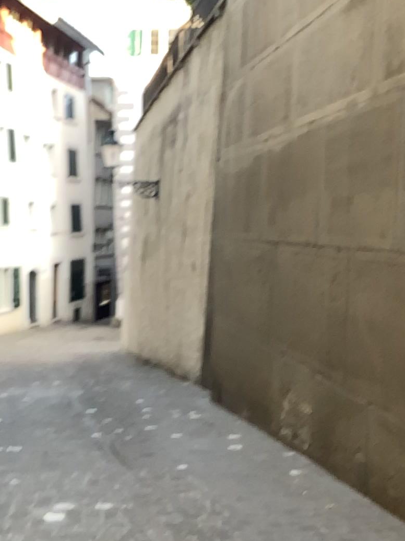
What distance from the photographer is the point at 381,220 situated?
4.94 m

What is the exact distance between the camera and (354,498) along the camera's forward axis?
4.94 metres

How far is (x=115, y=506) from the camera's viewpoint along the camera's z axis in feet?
15.2

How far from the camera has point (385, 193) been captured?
4.88 m

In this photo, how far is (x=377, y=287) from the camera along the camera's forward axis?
500cm
